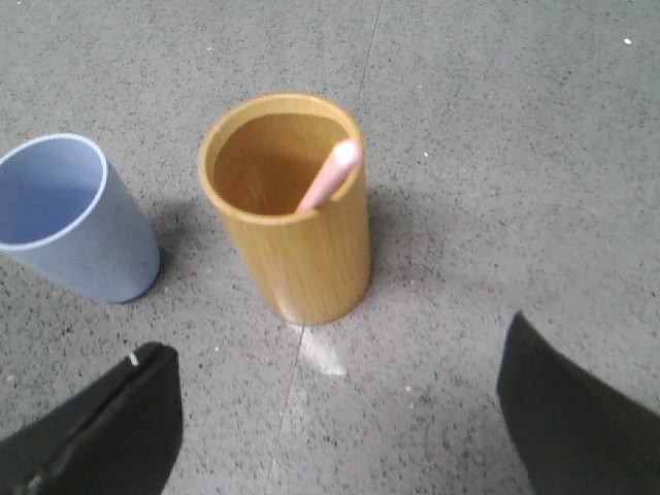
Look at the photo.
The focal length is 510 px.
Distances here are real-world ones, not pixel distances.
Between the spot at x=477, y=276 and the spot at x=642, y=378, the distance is 4.3 in.
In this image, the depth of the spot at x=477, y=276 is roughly 13.5 in.
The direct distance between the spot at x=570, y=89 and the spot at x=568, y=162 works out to 3.0 in.
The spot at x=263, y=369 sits 12.9 in from the camera.
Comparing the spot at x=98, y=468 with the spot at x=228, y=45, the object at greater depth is the spot at x=228, y=45.
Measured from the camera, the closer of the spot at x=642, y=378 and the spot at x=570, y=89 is the spot at x=642, y=378.
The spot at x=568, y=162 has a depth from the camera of 15.0 in.
